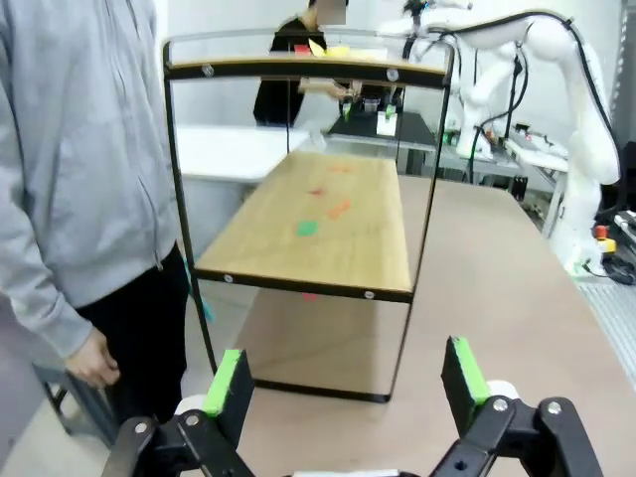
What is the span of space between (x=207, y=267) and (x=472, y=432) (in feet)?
0.921

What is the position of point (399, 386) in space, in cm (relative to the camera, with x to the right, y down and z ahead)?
(8.9, 15.5, 40.4)

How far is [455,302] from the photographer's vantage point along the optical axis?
1.775 ft

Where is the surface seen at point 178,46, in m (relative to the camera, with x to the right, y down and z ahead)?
(-0.765, -1.096, 1.538)

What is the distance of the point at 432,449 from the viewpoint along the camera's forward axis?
32.9cm

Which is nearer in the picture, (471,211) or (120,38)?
(120,38)

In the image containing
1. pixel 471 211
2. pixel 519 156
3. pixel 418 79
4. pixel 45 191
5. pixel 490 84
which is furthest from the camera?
pixel 519 156

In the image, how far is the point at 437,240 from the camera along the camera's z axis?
70.5cm

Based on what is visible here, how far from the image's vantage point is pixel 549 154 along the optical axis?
190.3 centimetres

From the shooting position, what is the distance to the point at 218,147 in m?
1.185

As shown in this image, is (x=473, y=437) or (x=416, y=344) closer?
(x=473, y=437)

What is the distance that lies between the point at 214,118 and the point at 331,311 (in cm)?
212.5

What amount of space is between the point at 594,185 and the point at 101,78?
42.56 inches

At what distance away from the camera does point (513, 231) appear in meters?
0.770

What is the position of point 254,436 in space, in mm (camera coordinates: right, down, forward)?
(-74, 188, 338)

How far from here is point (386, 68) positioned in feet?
0.680

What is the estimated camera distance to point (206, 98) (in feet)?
6.765

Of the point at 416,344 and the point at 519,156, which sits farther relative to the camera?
the point at 519,156

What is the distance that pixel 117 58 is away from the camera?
416 mm

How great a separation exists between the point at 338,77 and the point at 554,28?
0.716m

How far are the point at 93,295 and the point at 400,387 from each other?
1.541 ft

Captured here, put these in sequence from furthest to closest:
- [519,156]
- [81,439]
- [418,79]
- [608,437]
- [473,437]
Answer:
[519,156] → [81,439] → [608,437] → [418,79] → [473,437]

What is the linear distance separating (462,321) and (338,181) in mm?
277
